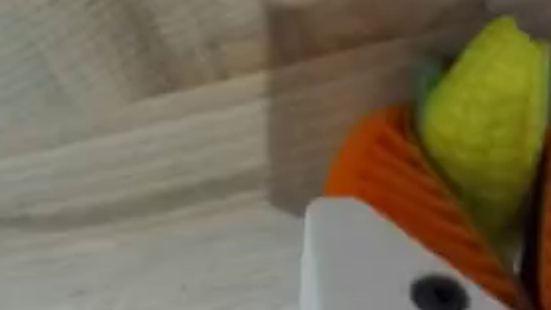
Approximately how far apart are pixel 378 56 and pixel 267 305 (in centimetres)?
8.9

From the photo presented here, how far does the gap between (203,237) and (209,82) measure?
0.164ft

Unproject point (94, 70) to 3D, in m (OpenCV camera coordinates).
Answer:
(-0.046, -0.022, 0.184)

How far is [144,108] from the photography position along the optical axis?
0.621ft

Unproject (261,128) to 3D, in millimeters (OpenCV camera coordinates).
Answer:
(-4, -7, 191)

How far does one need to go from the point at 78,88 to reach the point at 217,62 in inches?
1.47

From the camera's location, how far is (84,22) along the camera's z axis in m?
0.18

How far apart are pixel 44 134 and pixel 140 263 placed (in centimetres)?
4.8

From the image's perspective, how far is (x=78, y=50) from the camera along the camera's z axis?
0.593 ft

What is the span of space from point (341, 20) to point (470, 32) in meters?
0.03

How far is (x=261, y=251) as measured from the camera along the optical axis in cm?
21.3

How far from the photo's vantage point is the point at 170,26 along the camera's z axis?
17.6cm

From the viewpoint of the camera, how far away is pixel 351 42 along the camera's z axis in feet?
0.58

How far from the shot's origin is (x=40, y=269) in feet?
0.71

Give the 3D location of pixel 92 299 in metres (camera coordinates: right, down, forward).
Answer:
(-0.056, 0.044, 0.224)

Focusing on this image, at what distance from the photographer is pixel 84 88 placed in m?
0.19

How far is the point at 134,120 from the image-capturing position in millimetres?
192
